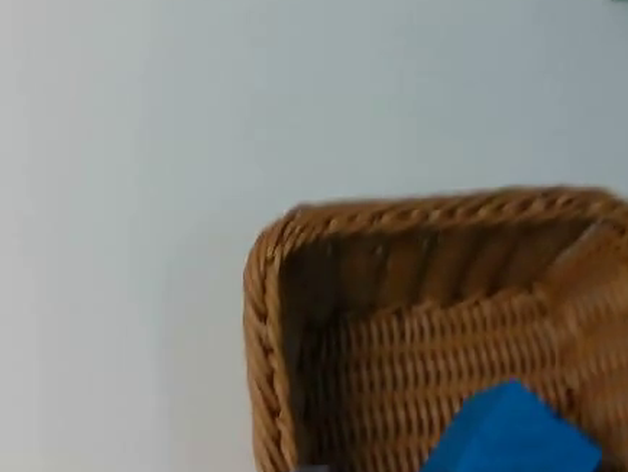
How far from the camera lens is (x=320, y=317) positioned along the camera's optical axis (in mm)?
425

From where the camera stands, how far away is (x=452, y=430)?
399 mm

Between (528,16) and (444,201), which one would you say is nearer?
(444,201)

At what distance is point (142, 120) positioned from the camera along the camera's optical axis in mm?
455

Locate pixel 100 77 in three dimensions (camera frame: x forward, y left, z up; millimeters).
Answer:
(459, 109, 81)

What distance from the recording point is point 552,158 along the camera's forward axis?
1.629 feet

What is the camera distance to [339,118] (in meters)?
0.478

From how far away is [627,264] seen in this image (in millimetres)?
418

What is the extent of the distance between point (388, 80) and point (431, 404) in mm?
181

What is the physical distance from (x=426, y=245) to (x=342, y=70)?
0.132m

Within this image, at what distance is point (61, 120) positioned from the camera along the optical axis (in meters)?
0.446

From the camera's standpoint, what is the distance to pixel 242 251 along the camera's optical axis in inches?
17.35

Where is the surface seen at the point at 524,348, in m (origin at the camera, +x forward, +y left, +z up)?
(0.444, -0.105, -0.056)

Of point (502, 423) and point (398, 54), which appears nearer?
point (502, 423)

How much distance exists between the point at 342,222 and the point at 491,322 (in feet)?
0.363

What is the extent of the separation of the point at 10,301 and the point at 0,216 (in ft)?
0.140
